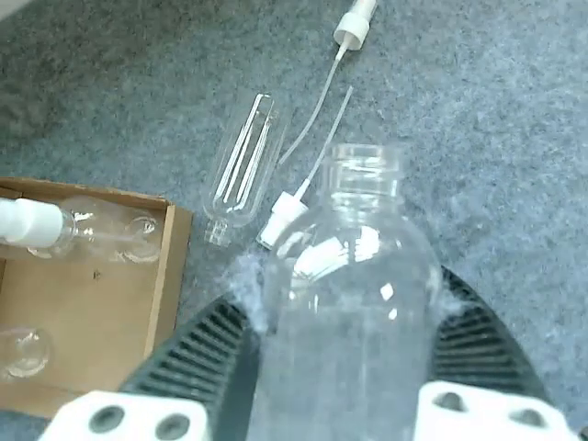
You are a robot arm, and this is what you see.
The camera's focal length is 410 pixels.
does point <65, 111> sit closer to the lens than point <111, 418> does
[a] No
[b] Yes
-> a
Seen from the camera, which is farther off, point <419, 168> or point <41, 231>?
[a] point <419, 168>
[b] point <41, 231>
-> a
Along the viewing direction, how far away is point <436, 221>?
[a] 61.3cm
[b] 30.1cm
[c] 14.7cm
-> b
Could you work out the distance between point <436, 221> and point <528, 333>?
[a] 4.5cm
[b] 9.8cm
[c] 21.3cm
-> b
If you stretched a string from point <65, 111> straight to point <380, 76>, how long would it be?
[a] 35.6cm
[b] 50.0cm
[c] 70.2cm
[d] 25.4cm
-> d
What depth does the camera see point <380, 76> at?
[a] 31.6cm
[b] 59.4cm
-> a
Tell me the distance from the camera to point <528, 333>.
[a] 15.8cm
[b] 28.8cm
-> b
